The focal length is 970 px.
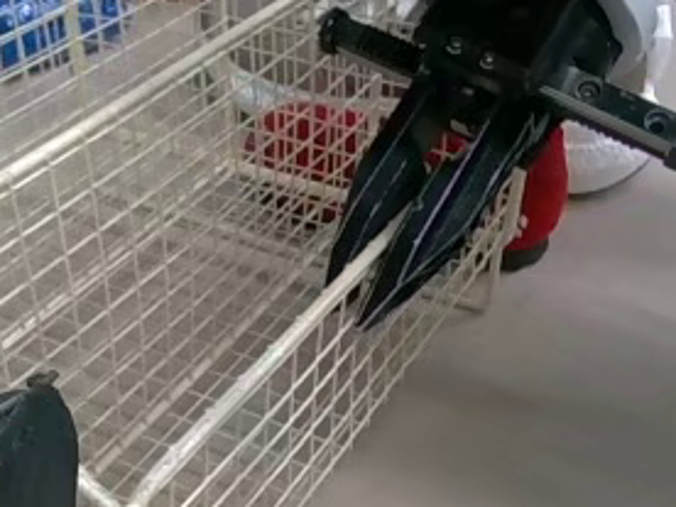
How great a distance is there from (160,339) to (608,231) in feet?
0.717

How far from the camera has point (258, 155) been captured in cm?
45.7

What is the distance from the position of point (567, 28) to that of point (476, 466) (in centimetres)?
14.5

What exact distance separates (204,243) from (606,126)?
0.686 ft

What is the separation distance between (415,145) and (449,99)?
1.7 cm

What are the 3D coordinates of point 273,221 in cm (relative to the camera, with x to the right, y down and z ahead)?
(-3.0, -1.5, 45.1)

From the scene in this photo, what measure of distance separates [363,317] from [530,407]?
0.326ft

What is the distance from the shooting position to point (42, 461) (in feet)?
0.282

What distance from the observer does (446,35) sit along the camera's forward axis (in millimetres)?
288

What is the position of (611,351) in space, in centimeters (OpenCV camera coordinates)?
(10.8, 3.9, 38.4)

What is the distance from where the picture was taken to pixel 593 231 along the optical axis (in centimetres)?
46.0

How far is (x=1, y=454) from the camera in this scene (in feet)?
0.250

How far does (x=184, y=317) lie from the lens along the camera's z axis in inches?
15.24

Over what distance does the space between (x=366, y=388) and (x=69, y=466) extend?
246mm

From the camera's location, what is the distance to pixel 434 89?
11.75 inches

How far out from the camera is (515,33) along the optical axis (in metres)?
0.282

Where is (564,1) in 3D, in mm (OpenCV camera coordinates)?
(63, -70, 280)

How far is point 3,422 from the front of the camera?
0.261ft
